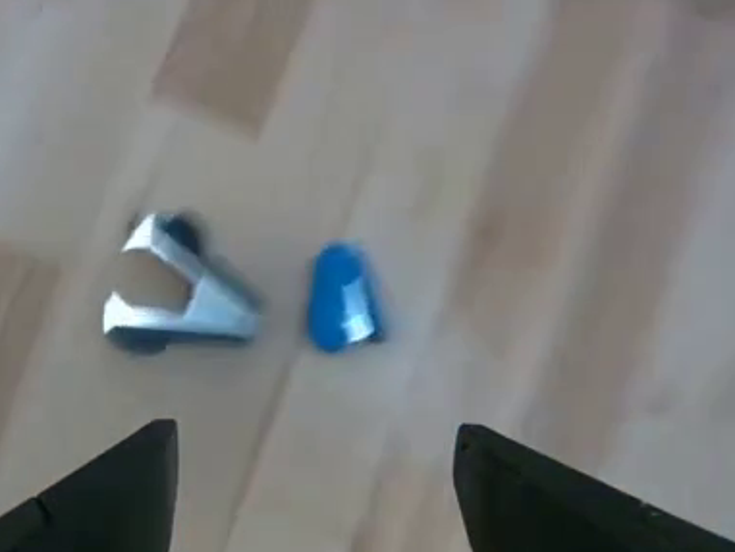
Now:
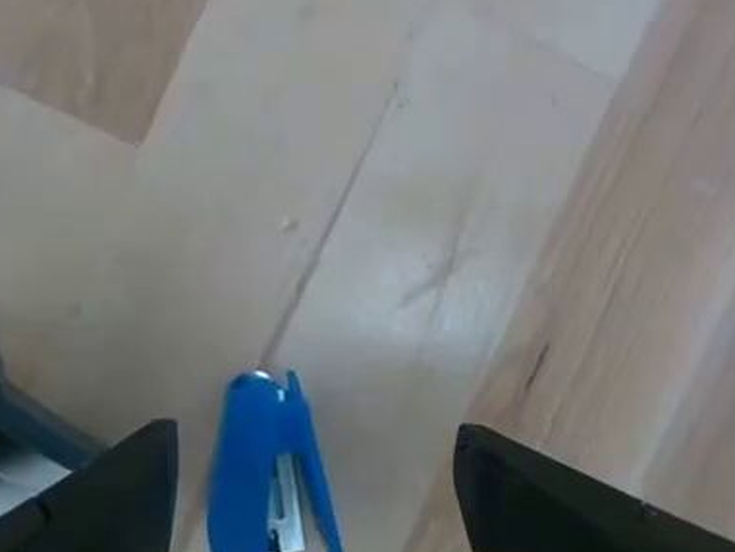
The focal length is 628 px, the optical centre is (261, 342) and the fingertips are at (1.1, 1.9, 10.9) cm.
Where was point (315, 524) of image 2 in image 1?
[373, 323]
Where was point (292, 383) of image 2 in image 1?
[355, 248]
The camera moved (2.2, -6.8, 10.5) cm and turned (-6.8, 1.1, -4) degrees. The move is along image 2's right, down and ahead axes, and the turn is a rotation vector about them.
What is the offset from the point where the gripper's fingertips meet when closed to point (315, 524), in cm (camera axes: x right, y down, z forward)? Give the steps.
Same point in image 1: (373, 323)
Lens distortion: small
Corrected for the turn = (373, 323) rotated by (6.8, -1.1, 4) degrees = (365, 256)
Disparity in y = 256 - 524 = -268 px
Pixels from centre = 256 - 342 = -86 px
Depth = (focal length * move down - pixels from centre * move ahead) / disparity = (628 * (-6.8) - (-86) * 10.5) / (-268) = (-4270.4 - (-903)) / (-268) = -3367.4 / (-268) = 12.6 cm
Right of the camera = (x - centre x) * depth / focal length = (315 - 261) * 12.6 / 628 = 1.1 cm
Down from the camera = (y - centre y) * depth / focal length = (524 - 342) * 12.6 / 628 = 3.7 cm
From the fingertips = (right, down, depth) - fingertips = (1.1, 3.7, 12.6) - (1.1, 1.9, 10.9) = (0.0, 1.8, 1.7) cm
Between the fingers? no
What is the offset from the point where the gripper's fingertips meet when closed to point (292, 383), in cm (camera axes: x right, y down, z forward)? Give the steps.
Same point in image 1: (355, 248)
Lens distortion: small
Corrected for the turn = (355, 248) rotated by (6.8, -1.1, 4) degrees = (354, 177)
Disparity in y = 177 - 383 = -206 px
Pixels from centre = 177 - 342 = -165 px
Depth = (focal length * move down - pixels from centre * move ahead) / disparity = (628 * (-6.8) - (-165) * 10.5) / (-206) = (-4270.4 - (-1732.5)) / (-206) = -2537.9 / (-206) = 12.3 cm
Right of the camera = (x - centre x) * depth / focal length = (292 - 261) * 12.3 / 628 = 0.6 cm
Down from the camera = (y - centre y) * depth / focal length = (383 - 342) * 12.3 / 628 = 0.8 cm
From the fingertips = (right, down, depth) - fingertips = (0.6, 0.8, 12.3) - (1.1, 1.9, 10.9) = (-0.5, -1.1, 1.4) cm
Between the fingers? no
